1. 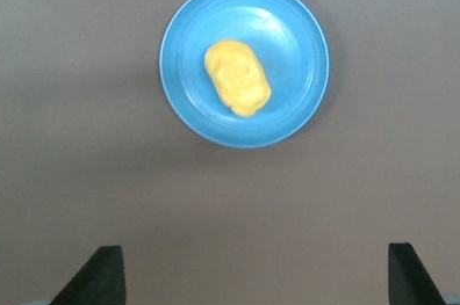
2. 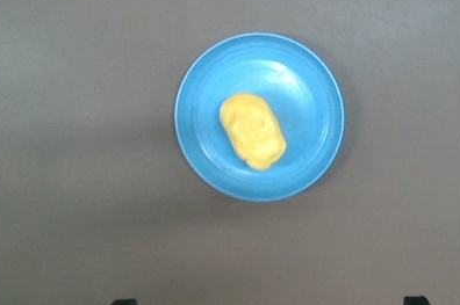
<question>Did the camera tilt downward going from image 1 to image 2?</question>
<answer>No.</answer>
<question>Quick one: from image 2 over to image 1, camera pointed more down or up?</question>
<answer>Down.</answer>
